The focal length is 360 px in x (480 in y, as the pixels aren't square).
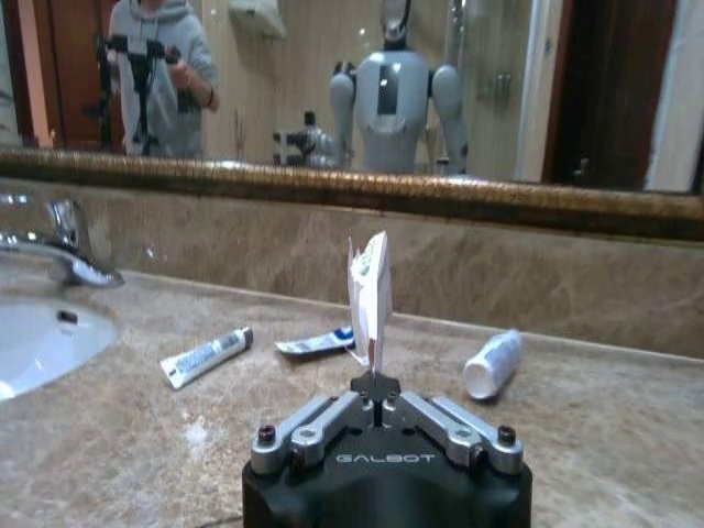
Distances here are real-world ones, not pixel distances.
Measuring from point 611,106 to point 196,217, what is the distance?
1.379 meters

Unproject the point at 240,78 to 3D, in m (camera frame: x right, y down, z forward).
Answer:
(-0.785, -1.000, 2.465)

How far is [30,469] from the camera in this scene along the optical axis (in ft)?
0.952

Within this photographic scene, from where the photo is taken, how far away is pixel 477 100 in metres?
2.603

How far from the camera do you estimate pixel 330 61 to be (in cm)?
273.6

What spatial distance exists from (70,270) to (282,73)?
2546 millimetres

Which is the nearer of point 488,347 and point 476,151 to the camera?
point 488,347

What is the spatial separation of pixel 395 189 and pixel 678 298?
426mm

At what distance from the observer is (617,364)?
49.5cm

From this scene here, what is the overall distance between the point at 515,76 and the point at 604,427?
2.584 m

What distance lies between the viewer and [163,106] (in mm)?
1539

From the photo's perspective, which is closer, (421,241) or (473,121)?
(421,241)

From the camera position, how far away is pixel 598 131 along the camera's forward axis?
1323 millimetres

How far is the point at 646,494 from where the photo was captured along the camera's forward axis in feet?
0.982

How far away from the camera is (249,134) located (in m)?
2.646

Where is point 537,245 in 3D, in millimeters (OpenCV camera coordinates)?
(281, -30, 545)

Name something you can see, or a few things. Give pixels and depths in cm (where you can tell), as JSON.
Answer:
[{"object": "white bottle", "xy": [490, 363], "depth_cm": 39.2}, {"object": "white wrapper", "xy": [371, 289]}, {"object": "chrome faucet", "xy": [66, 235], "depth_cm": 62.2}]

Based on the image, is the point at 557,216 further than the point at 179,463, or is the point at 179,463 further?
the point at 557,216
